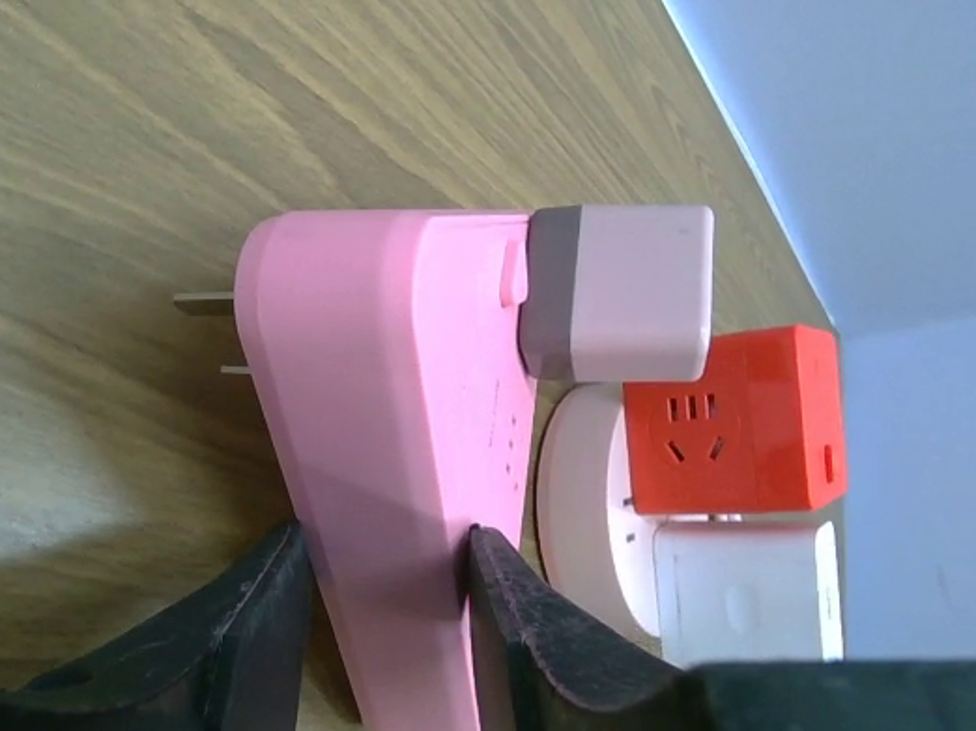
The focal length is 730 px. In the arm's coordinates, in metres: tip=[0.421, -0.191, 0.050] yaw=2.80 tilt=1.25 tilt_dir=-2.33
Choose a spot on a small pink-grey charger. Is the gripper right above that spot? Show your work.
Small pink-grey charger: pixel (616, 290)
Where the gripper would land: (273, 544)
Offset right in the picture ≈ 0.042 m
Offset up in the picture ≈ 0.057 m
Picture right, in the arm's axes = (cos(yaw), sin(yaw)) = (cos(2.80), sin(2.80)) = (-0.942, 0.335)
Picture up, in the arm's axes = (-sin(yaw), cos(yaw)) = (-0.335, -0.942)
Move = offset right × picture right + offset up × picture up = 0.042 × (-0.942, 0.335) + 0.057 × (-0.335, -0.942) = (-0.059, -0.040) m
Target = tip + move = (0.421, -0.191) + (-0.059, -0.040) = (0.362, -0.231) m
Length of the move = √((-0.059)² + (-0.040)²) = 0.071 m
Lined up (within 0.02 m)? 0.071 ≥ 0.02, so no
